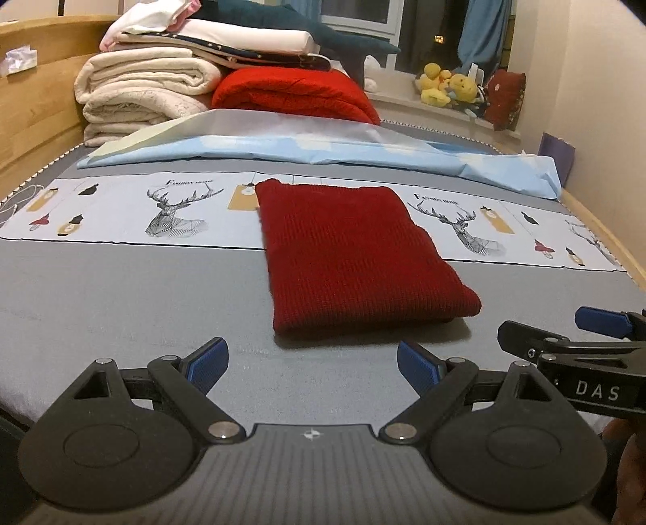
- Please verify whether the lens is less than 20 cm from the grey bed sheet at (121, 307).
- nope
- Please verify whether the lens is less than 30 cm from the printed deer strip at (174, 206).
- nope
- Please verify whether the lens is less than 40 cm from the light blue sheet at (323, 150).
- nope
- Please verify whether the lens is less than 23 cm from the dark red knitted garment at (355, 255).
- nope
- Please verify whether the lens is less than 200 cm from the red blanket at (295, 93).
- yep
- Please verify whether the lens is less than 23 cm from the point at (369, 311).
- nope
